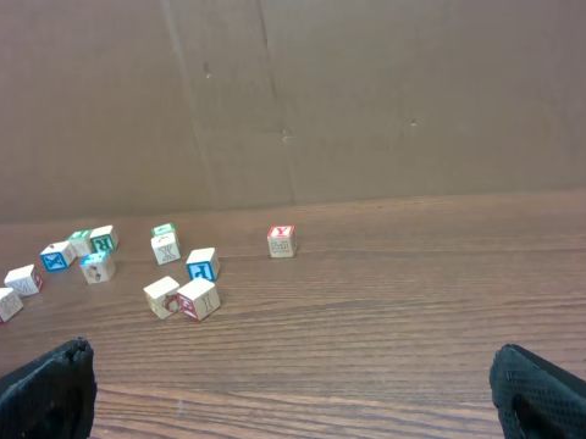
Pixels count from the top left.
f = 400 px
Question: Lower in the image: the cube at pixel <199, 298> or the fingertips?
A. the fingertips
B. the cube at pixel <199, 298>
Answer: A

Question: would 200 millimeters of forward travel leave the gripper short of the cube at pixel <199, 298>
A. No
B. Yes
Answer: B

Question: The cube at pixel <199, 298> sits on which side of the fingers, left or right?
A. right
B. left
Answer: B

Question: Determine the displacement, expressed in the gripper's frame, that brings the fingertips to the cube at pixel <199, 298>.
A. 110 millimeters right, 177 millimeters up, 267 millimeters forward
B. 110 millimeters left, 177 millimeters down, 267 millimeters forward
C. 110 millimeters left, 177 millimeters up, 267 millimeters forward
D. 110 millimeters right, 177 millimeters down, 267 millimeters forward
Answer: B

